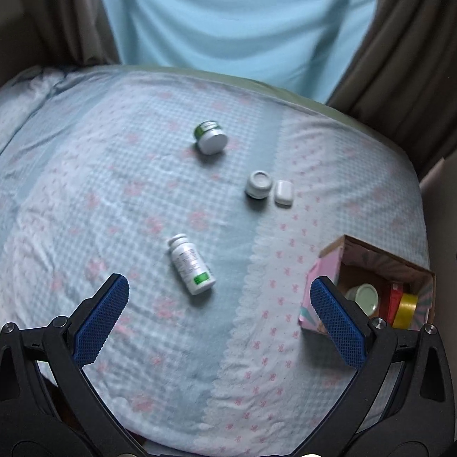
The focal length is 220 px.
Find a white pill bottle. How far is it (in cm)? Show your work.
Location: (190, 264)
Edge pixels: (176, 271), (201, 256)
Size in pixels = √((201 - 176)² + (271 - 256)²) = 29 px
Actual size ≈ 5.1 cm
Distance = focal length × actual size / size in pixels = 220 × 5.1 / 29 = 38.7 cm
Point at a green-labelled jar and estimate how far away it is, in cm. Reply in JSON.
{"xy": [210, 137], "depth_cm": 45.7}
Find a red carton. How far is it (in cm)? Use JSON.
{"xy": [392, 302], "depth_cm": 33.4}
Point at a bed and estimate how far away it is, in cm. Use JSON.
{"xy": [115, 197], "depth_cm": 44.3}
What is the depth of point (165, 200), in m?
0.45
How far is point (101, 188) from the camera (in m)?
0.45
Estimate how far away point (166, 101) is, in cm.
58.9
